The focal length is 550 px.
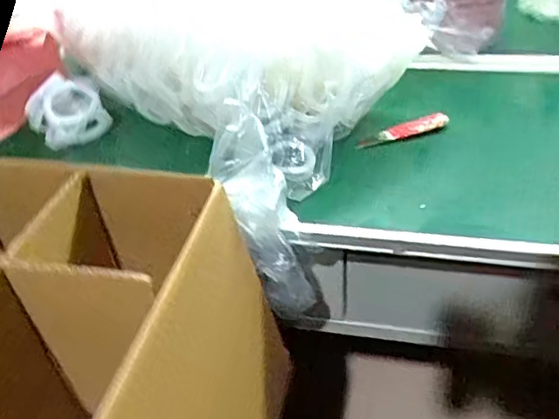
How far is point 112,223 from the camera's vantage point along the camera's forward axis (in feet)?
1.564

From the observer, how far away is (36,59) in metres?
0.616

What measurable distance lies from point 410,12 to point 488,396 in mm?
655

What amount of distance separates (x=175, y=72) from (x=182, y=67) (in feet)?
0.052

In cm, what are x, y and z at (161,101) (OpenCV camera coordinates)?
(-12.8, -11.7, 59.6)

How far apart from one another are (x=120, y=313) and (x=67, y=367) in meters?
0.094

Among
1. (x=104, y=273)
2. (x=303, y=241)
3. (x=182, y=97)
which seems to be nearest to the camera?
(x=104, y=273)

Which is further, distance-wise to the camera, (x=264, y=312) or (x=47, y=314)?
(x=264, y=312)

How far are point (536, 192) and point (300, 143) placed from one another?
1.546 feet

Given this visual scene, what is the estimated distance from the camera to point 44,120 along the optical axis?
2.002ft

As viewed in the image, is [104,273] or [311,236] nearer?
[104,273]

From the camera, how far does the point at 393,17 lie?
1.985 ft

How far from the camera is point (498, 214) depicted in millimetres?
857

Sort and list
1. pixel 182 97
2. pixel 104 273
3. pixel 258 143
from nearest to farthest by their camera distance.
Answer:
1. pixel 104 273
2. pixel 258 143
3. pixel 182 97

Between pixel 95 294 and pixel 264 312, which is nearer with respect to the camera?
pixel 95 294

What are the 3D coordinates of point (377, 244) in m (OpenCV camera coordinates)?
(0.083, 0.030, 0.463)

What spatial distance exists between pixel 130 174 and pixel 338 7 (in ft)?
1.163

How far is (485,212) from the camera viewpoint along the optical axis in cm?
85.3

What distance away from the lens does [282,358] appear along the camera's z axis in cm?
51.1

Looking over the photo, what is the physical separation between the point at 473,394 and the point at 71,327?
749 mm

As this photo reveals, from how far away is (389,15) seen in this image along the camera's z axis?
23.93 inches

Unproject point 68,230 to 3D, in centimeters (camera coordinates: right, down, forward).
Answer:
(-16.6, 1.6, 43.4)

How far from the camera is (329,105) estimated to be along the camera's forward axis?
1.895 feet
